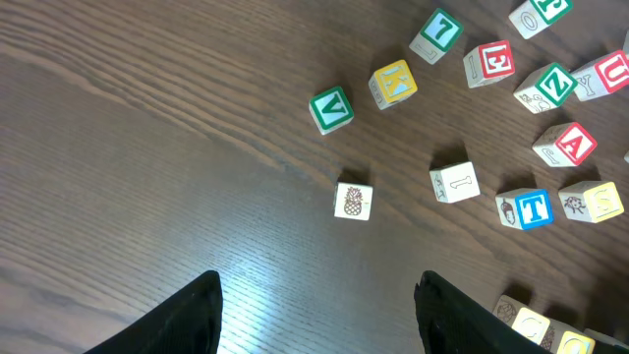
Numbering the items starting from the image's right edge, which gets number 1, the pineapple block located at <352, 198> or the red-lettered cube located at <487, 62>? The red-lettered cube.
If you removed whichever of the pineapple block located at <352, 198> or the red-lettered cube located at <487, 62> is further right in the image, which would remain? The pineapple block.
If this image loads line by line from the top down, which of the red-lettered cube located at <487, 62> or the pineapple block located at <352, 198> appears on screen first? The red-lettered cube.
